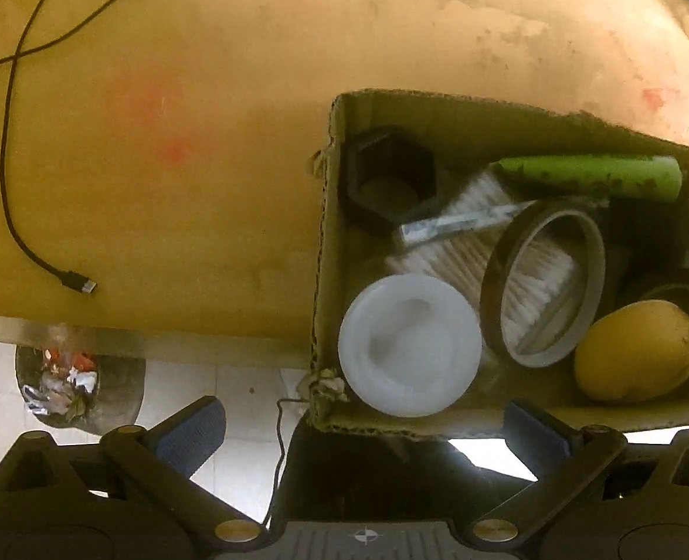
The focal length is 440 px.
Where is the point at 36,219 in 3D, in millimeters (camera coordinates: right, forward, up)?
(-177, 204, 37)

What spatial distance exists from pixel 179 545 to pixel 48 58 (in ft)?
1.00

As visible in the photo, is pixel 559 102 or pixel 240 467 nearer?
pixel 559 102

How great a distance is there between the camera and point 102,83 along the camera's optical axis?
8.53 inches

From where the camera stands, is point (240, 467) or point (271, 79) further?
point (240, 467)

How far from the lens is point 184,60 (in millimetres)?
221

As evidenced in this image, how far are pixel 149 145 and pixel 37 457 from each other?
0.596 feet

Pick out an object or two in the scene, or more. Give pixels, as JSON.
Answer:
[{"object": "black USB cable", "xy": [78, 281]}]

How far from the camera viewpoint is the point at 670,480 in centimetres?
6.0

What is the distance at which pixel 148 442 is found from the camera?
0.09 m

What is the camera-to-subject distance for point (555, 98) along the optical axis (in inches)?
9.15

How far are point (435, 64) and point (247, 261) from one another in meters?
0.15

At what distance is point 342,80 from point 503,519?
0.22 metres

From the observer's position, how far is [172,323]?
20.2 centimetres

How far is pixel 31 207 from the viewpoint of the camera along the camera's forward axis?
0.672 ft

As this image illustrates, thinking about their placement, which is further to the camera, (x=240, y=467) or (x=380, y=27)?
(x=240, y=467)

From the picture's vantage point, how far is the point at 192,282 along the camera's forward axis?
8.08 inches

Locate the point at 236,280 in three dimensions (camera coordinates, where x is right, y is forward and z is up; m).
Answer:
(-0.052, 0.207, 0.000)
